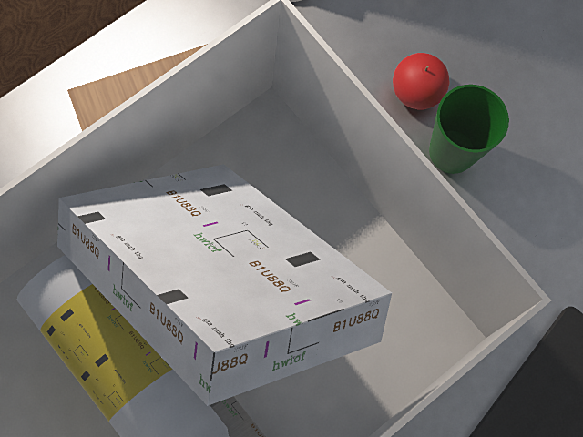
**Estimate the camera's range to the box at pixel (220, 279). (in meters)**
I'd estimate 0.909 metres.

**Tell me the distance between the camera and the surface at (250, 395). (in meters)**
It's roughly 1.118 metres from the lens.

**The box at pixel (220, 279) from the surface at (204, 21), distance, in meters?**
They're about 0.449 metres apart.

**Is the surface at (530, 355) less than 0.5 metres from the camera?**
no

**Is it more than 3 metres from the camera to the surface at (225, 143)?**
no

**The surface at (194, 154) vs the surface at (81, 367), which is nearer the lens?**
The surface at (81, 367) is the nearer one.

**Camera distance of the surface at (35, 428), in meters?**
The surface at (35, 428) sits about 1.095 metres away.

